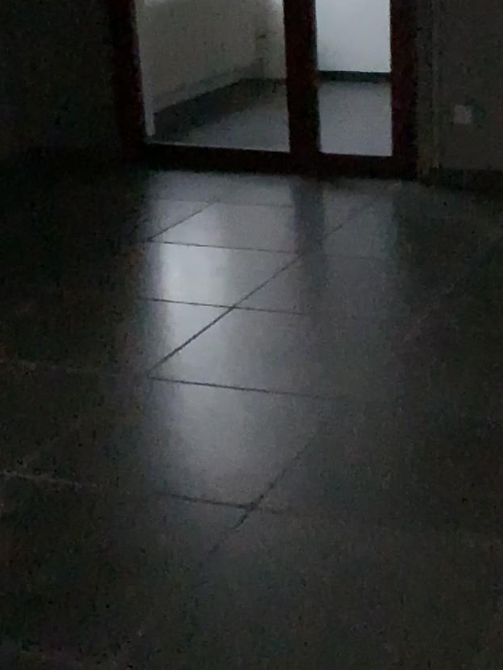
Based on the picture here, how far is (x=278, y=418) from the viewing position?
11.8 ft

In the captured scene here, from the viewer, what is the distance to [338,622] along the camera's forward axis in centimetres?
260

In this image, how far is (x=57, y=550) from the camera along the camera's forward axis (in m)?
2.98

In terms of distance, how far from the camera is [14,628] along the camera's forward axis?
8.81ft

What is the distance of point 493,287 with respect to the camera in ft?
14.8

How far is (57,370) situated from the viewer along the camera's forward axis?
403 cm

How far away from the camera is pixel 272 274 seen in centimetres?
479
